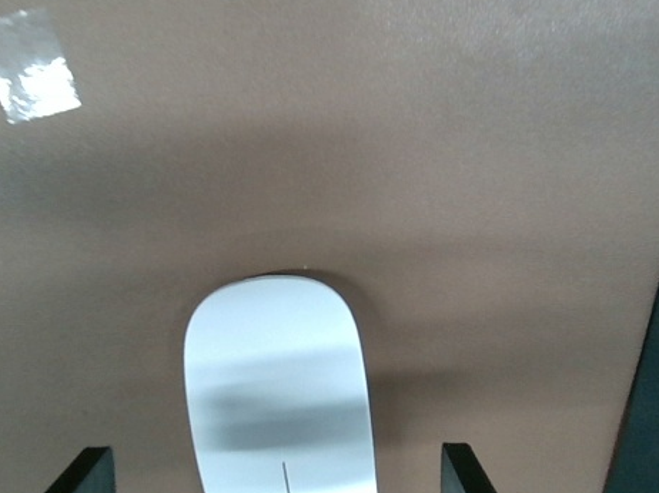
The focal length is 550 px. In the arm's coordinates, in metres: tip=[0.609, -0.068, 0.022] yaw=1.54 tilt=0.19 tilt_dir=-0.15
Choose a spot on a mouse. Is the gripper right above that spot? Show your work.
Mouse: at (274, 362)
Spot straight below the gripper: (285, 421)
Gap right in the image ≈ -0.003 m
Gap up in the image ≈ 0.020 m
Image right, in the arm's axes = (cos(yaw), sin(yaw)) = (cos(1.54), sin(1.54)) = (0.031, 1.000)
Image up, in the arm's axes = (-sin(yaw), cos(yaw)) = (-1.000, 0.031)
Move = gap right × image right + gap up × image up = -0.003 × (0.031, 1.000) + 0.020 × (-1.000, 0.031) = (-0.020, -0.002) m
Goal = tip + move = (0.609, -0.068) + (-0.020, -0.002) = (0.589, -0.070) m
Distance to move = √((-0.020)² + (-0.002)²) = 0.02010 m
Lined up (within 0.02 m)? 0.02010 ≥ 0.02, so no
